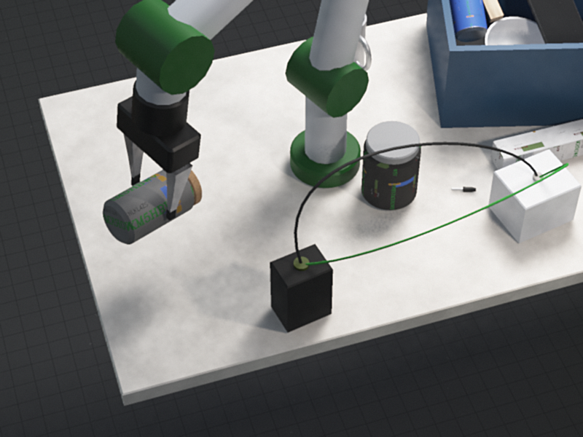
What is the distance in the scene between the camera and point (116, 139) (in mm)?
2166

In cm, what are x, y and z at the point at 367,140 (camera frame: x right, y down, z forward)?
(11.5, -11.7, 199.6)

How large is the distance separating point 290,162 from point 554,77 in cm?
44.0

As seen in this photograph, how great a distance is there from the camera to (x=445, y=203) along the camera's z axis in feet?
6.798

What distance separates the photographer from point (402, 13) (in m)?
3.494

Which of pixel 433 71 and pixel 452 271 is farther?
pixel 433 71

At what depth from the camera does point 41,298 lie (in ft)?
9.475

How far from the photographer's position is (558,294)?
288.9cm

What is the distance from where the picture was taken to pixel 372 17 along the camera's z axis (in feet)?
11.429

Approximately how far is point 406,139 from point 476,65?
184 millimetres

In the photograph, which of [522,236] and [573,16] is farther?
[573,16]

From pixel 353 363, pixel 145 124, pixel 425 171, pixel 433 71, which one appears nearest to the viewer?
pixel 145 124

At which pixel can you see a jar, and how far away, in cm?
(391, 168), 198.5 cm

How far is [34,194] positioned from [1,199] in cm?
7.7

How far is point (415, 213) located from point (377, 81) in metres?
0.298

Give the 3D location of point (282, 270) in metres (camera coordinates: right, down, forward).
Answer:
(-0.013, 0.073, 1.849)

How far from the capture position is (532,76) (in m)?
2.095

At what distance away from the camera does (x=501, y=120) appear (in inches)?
85.40
